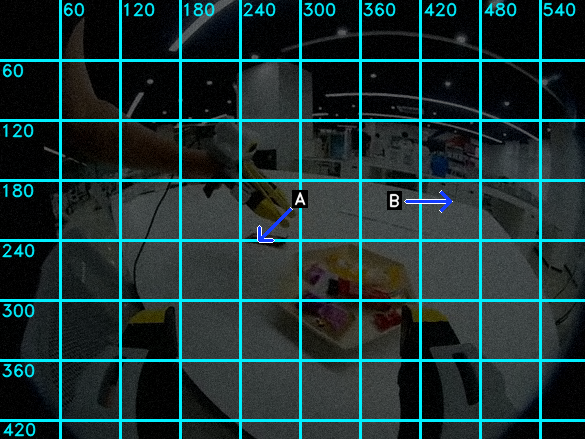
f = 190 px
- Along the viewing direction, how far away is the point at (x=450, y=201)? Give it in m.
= 0.785
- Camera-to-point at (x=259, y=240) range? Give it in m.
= 0.435
